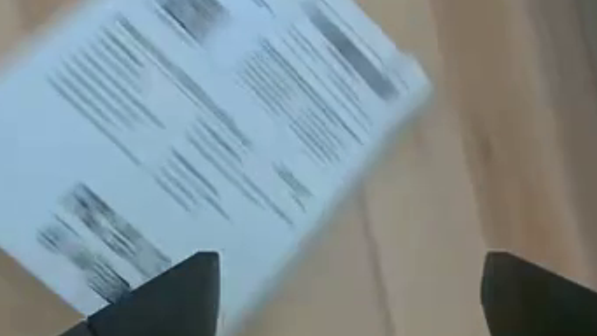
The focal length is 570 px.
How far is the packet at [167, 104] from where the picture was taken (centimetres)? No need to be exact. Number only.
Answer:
14
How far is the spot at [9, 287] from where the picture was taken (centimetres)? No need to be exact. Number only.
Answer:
13
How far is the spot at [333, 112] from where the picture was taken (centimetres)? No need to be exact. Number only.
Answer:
16
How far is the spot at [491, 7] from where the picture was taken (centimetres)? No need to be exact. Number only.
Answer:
21
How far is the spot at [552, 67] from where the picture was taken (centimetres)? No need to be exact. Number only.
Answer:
22
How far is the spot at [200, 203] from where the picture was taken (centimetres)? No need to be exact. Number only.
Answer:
14
